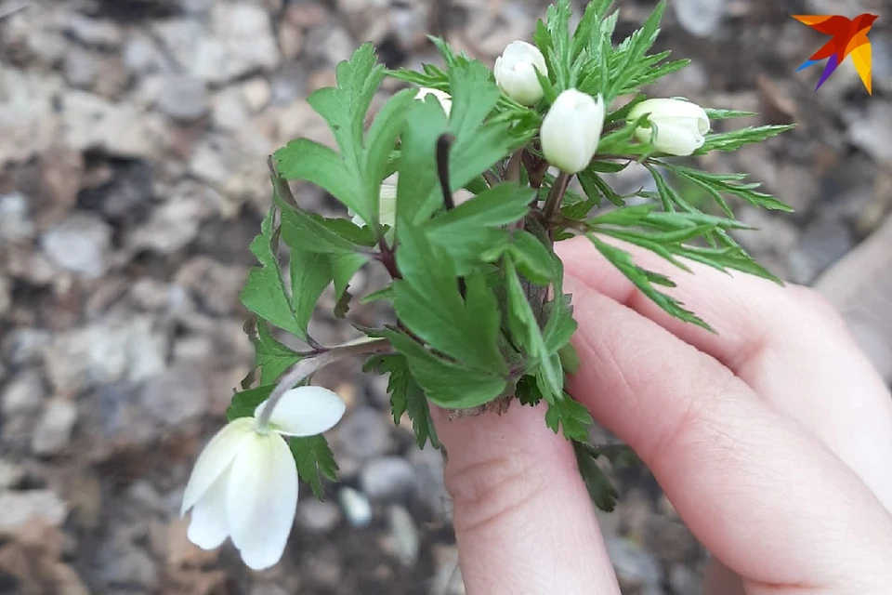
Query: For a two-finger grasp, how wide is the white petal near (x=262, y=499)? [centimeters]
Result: Approximately 0.9 centimeters.
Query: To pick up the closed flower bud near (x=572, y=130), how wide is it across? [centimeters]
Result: Probably around 0.8 centimeters.
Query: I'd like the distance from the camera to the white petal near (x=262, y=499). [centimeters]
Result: Estimated at 14.5 centimeters.
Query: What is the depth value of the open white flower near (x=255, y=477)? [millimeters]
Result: 145 millimeters.
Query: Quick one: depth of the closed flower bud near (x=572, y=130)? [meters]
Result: Close to 0.137 meters.
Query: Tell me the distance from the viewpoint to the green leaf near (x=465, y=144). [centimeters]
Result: Roughly 14.3 centimeters.
